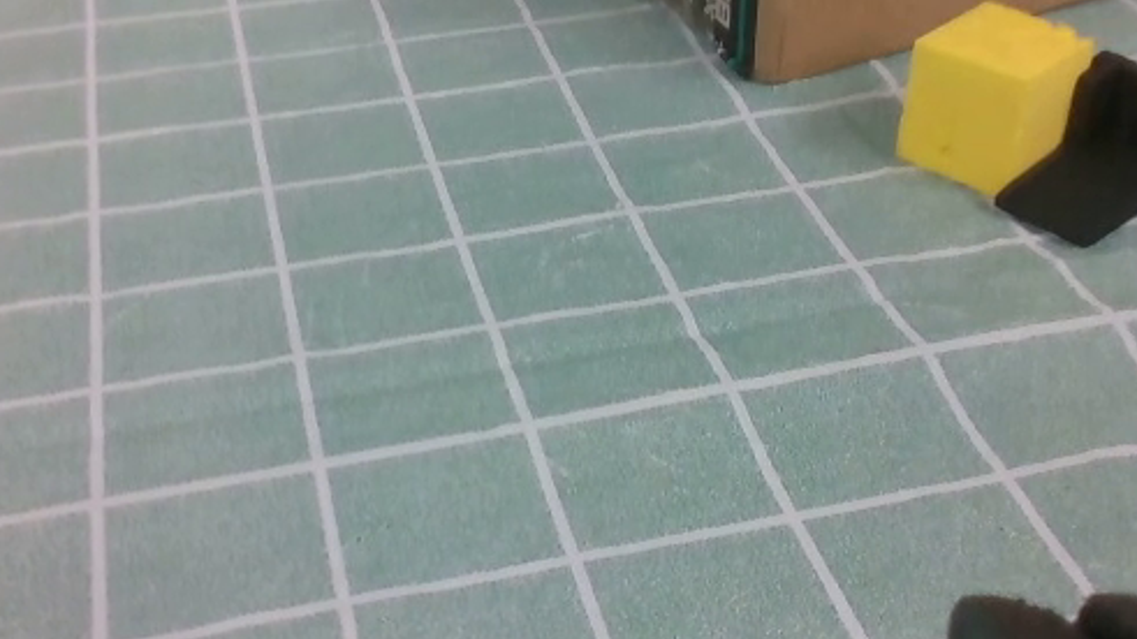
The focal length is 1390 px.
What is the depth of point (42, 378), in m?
0.362
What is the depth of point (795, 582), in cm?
29.0
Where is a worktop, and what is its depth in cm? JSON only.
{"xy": [364, 410], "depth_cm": 34.1}
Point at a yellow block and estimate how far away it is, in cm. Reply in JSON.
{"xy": [987, 93], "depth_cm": 38.4}
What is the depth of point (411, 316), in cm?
37.0
